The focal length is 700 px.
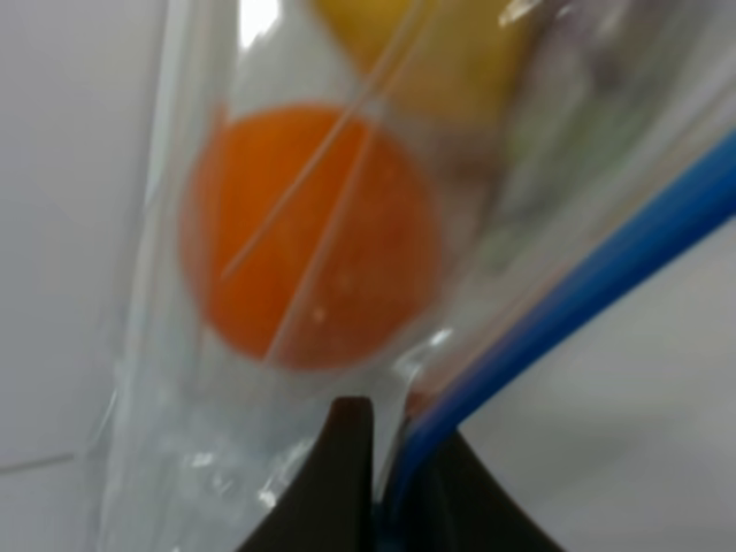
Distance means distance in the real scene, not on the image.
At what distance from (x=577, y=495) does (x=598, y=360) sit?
0.036 meters

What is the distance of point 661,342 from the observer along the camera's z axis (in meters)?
0.154

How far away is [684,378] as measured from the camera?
15.2cm

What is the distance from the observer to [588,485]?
172 mm

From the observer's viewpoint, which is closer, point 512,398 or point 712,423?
point 712,423

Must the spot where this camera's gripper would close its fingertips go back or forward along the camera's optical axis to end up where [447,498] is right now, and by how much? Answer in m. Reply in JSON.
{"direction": "back", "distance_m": 0.035}

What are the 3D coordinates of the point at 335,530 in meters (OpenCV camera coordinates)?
(-0.005, 0.029, 0.081)

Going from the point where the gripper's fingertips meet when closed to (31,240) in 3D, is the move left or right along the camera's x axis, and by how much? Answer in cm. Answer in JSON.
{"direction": "left", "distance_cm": 16.7}

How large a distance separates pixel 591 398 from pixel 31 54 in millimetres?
282

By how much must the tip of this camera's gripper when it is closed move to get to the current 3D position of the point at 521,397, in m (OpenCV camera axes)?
(0.035, 0.000, 0.059)

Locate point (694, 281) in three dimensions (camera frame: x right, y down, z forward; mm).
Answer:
(67, 0, 149)

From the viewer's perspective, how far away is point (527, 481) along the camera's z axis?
0.184 m

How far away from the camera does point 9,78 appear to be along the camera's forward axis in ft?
1.029

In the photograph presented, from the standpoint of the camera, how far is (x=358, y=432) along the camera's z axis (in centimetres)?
10.5

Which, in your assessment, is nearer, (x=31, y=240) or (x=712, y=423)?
(x=712, y=423)

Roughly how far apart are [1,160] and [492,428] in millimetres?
263

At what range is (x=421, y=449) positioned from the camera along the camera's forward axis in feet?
0.335

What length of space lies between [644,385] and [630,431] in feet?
0.039

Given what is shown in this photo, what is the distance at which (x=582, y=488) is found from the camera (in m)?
0.173

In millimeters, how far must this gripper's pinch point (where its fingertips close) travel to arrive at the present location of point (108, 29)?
254

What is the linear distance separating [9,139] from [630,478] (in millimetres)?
298

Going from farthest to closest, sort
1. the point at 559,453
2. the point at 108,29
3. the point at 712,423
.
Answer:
the point at 108,29
the point at 559,453
the point at 712,423

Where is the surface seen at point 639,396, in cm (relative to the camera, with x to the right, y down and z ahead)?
(6.0, 2.6, 15.9)

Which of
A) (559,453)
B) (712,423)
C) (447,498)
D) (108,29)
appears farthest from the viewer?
(108,29)

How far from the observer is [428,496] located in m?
0.095

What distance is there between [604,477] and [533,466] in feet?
0.064

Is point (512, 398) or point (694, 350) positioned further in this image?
point (512, 398)
